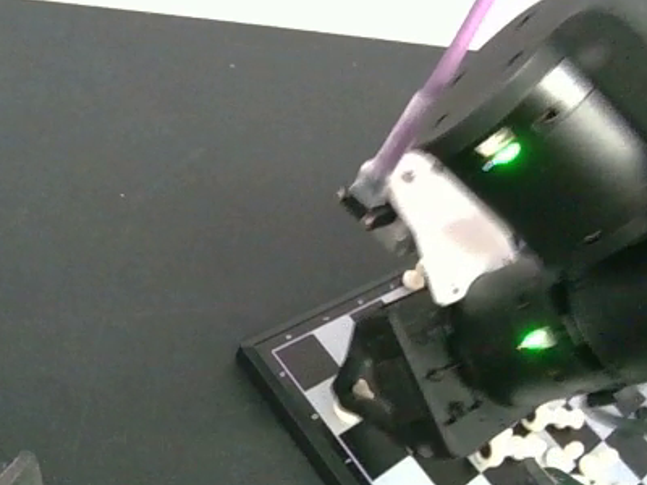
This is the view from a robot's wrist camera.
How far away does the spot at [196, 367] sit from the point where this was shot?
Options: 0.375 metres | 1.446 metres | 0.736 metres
0.375 metres
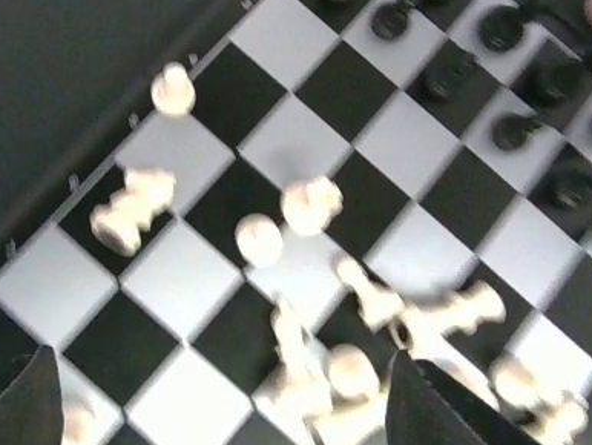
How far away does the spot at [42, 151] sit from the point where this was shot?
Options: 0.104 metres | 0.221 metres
0.221 metres
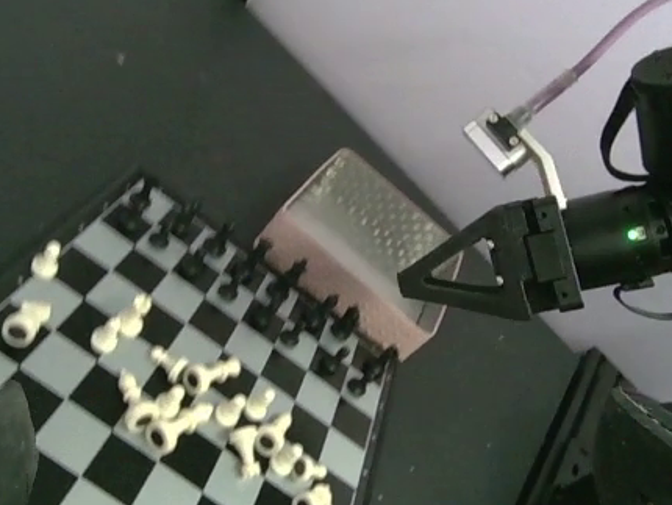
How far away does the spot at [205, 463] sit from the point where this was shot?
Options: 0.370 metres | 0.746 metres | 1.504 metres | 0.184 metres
0.370 metres
